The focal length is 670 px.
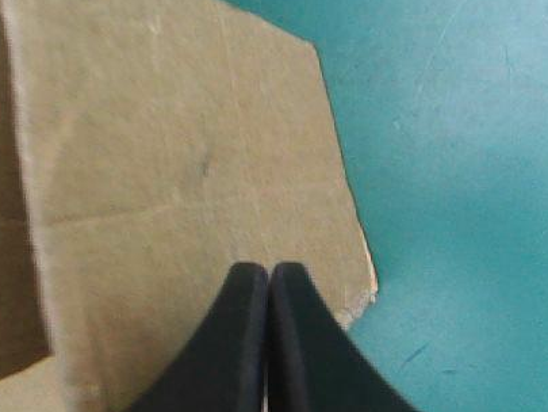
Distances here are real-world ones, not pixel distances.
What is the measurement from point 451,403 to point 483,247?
0.197ft

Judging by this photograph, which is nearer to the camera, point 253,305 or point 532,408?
point 253,305

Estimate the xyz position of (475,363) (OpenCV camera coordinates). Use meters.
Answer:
(0.075, 0.058, 0.259)

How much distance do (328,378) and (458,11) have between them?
20.2 cm

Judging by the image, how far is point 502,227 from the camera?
9.95 inches

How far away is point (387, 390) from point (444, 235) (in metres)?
0.18

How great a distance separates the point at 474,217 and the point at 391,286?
0.04 meters

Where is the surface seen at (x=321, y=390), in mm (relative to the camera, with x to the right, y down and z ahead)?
(5, 21, 81)

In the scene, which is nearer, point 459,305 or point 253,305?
point 253,305

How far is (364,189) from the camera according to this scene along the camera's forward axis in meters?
0.27

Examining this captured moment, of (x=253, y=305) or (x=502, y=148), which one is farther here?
(x=502, y=148)

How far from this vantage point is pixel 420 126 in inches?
10.19

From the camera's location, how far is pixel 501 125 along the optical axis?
9.85 inches

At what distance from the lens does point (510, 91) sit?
24.8 centimetres

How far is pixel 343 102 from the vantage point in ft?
0.88

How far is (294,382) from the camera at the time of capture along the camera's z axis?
84 millimetres

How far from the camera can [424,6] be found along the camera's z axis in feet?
0.84

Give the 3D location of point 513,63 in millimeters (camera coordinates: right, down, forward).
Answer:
(89, -53, 247)

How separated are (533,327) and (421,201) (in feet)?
0.19

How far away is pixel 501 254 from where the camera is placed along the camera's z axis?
254mm
